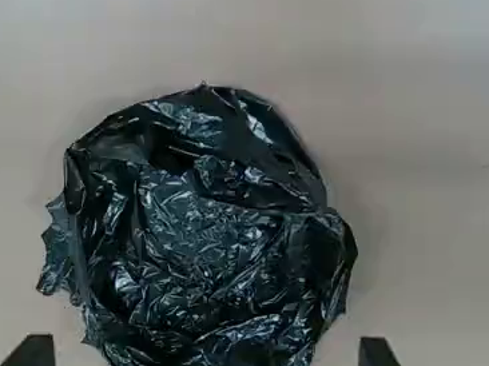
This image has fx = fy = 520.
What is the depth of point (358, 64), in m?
0.55
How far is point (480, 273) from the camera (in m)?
0.63
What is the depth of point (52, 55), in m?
0.54
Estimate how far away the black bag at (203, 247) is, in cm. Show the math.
Actual size ≈ 32.5 cm
Edge pixels: (95, 345), (306, 156)
Apparent size = √((306 - 95)² + (345 - 156)²) = 283 px
Distance from the camera = focal length × actual size / apparent size = 520 × 32.5 / 283 = 59.7 cm
